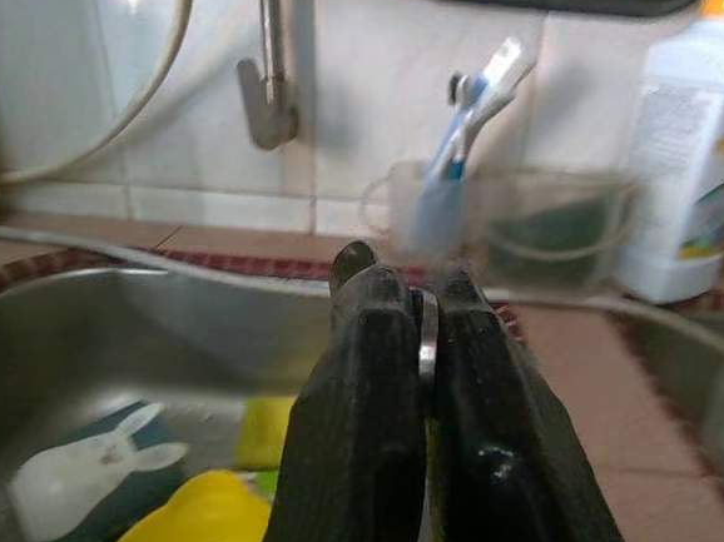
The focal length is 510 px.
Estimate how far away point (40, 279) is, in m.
0.41
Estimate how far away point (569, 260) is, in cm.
36.4
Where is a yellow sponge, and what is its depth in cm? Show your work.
Pixel: (258, 449)
Endpoints: (253, 470), (271, 397)
Apparent span = √((271 - 253)² + (470 - 397)²) = 75 px
Real span ≈ 6.4 cm
Depth = focal length · real span / apparent span = 510 · 6.4 / 75 = 43.5 cm
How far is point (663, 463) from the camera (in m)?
0.25
